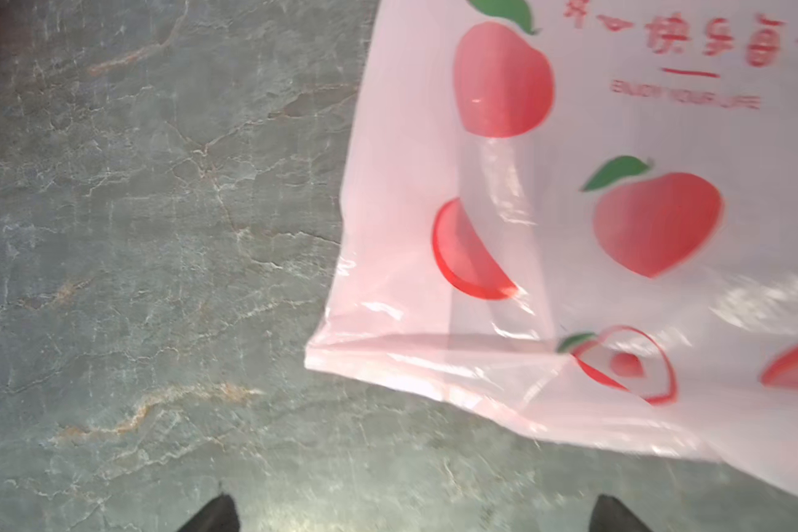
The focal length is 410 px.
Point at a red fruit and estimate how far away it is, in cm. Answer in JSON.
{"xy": [501, 71], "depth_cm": 20.9}
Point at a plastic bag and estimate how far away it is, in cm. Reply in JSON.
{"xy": [670, 197], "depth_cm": 20.7}
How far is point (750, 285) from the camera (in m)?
0.191
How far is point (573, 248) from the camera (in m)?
0.220
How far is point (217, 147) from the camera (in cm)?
29.9
